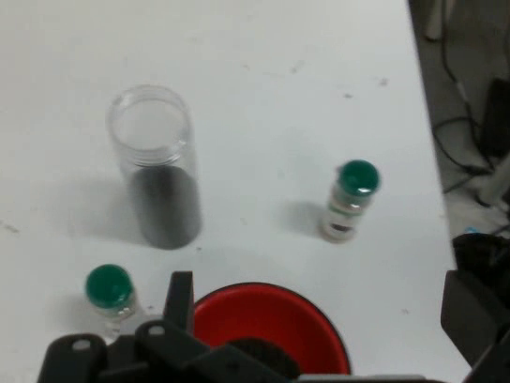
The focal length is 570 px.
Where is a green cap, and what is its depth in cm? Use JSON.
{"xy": [109, 288], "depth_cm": 44.5}
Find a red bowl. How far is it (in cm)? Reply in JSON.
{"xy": [267, 312], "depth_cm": 50.8}
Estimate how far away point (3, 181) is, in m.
0.61
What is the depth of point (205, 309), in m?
0.49
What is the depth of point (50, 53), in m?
0.68
